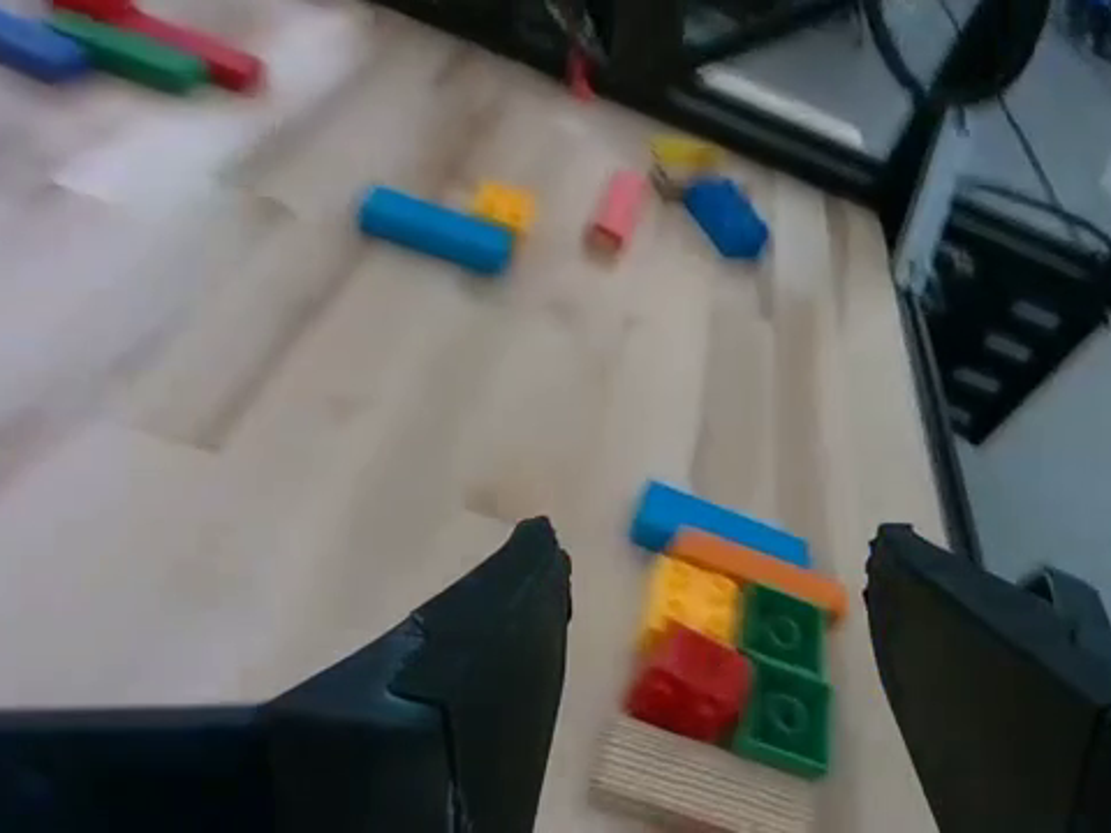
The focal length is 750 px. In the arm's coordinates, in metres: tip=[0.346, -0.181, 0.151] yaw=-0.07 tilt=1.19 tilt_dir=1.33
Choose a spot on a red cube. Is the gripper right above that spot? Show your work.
Red cube: pixel (688, 693)
Going straight down, the gripper lands: below the image
Gap right in the image ≈ 0.055 m
Gap up in the image ≈ 0.048 m
Image right, in the arm's axes = (cos(yaw), sin(yaw)) = (cos(-0.07), sin(-0.07)) = (0.998, -0.070)
Image up, in the arm's axes = (-sin(yaw), cos(yaw)) = (0.070, 0.998)
Move = gap right * image right + gap up * image up = 0.055 * (0.998, -0.070) + 0.048 * (0.070, 0.998) = (0.058, 0.044) m
New position = tip + move = (0.346, -0.181) + (0.058, 0.044) = (0.404, -0.137) m
Length of the move = sqrt(0.058^2 + 0.044^2) = 0.073 m
Lined up (within 0.02 m)? 0.073 >= 0.02, so no
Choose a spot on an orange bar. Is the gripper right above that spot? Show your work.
Orange bar: pixel (700, 547)
Going straight down, the gripper lands: below the image
Gap right in the image ≈ 0.064 m
Gap up in the image ≈ 0.111 m
Image right, in the arm's axes = (cos(yaw), sin(yaw)) = (cos(-0.07), sin(-0.07)) = (0.998, -0.070)
Image up, in the arm's axes = (-sin(yaw), cos(yaw)) = (0.070, 0.998)
Move = gap right * image right + gap up * image up = 0.064 * (0.998, -0.070) + 0.111 * (0.070, 0.998) = (0.072, 0.106) m
New position = tip + move = (0.346, -0.181) + (0.072, 0.106) = (0.418, -0.075) m
Length of the move = sqrt(0.072^2 + 0.106^2) = 0.128 m
Lined up (within 0.02 m)? 0.128 >= 0.02, so no
